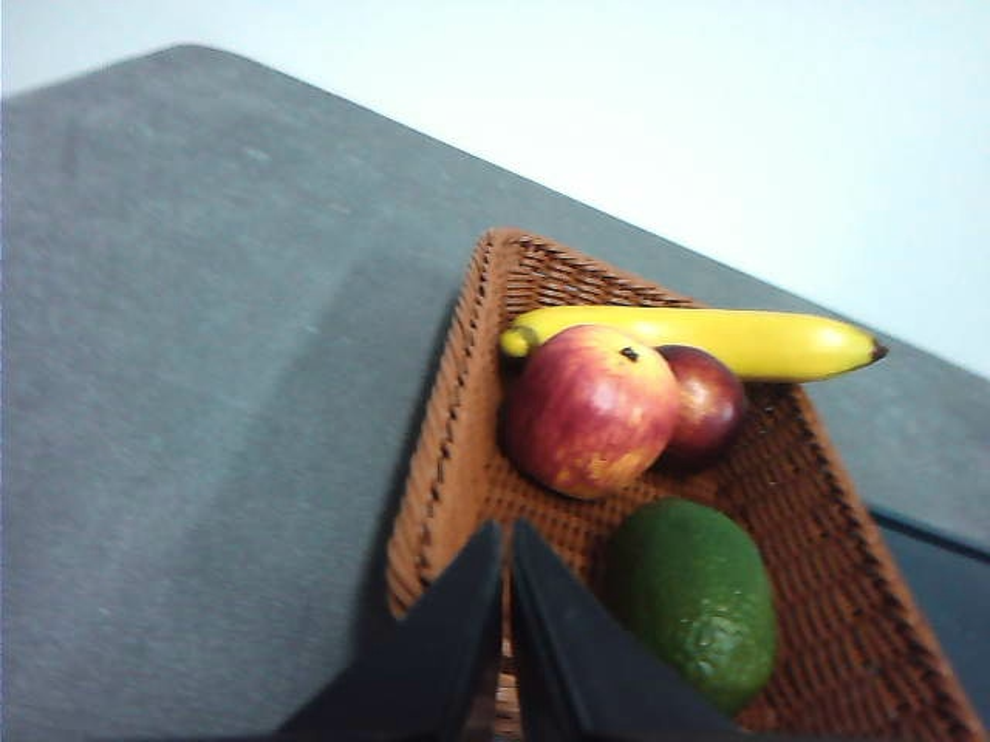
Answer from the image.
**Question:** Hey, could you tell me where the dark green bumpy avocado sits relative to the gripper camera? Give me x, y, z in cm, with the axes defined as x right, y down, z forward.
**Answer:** (5.8, 7.3, 22.5)

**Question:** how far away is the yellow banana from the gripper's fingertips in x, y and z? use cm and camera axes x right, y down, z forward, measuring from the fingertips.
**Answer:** (9.8, -4.6, 24.7)

